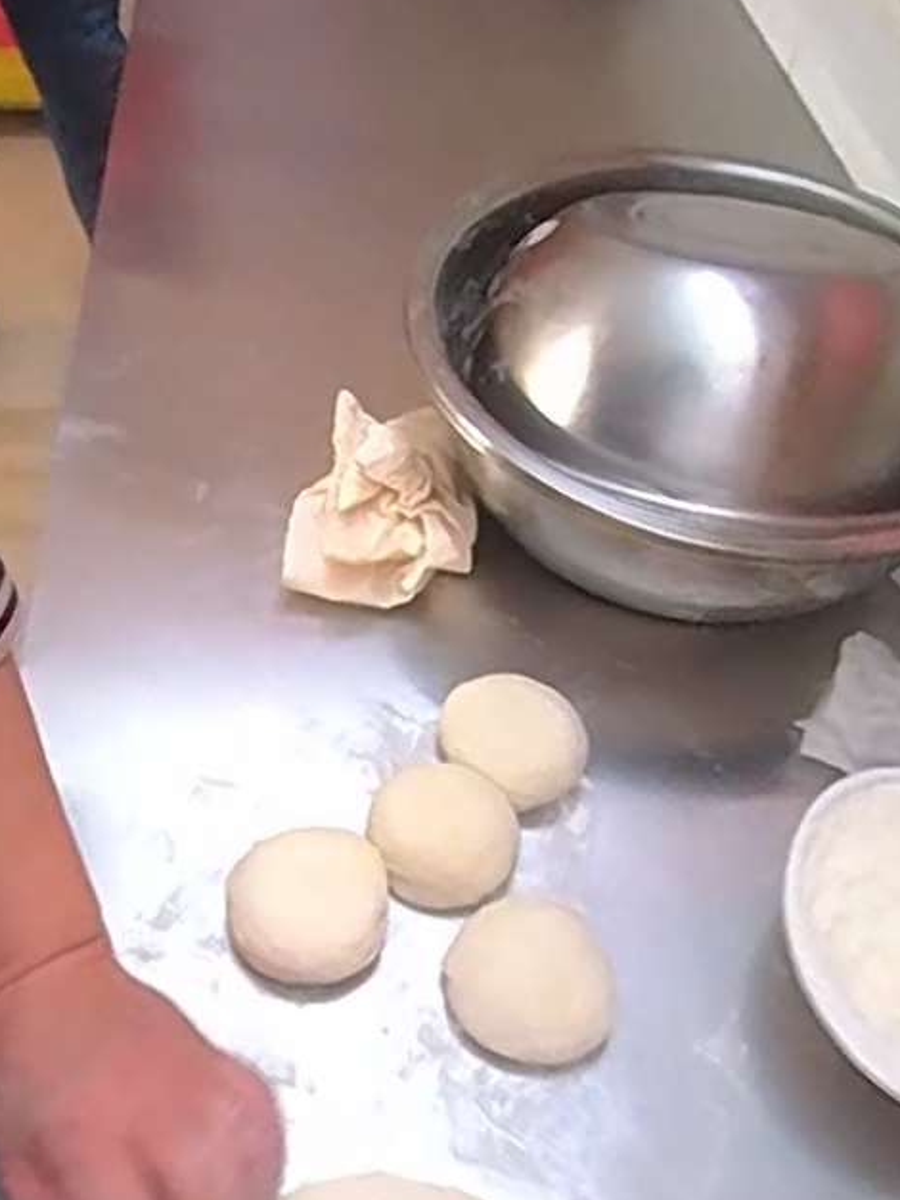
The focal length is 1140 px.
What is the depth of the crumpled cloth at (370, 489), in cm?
64.1
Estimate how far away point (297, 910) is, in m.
0.470
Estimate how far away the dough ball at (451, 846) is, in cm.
51.3
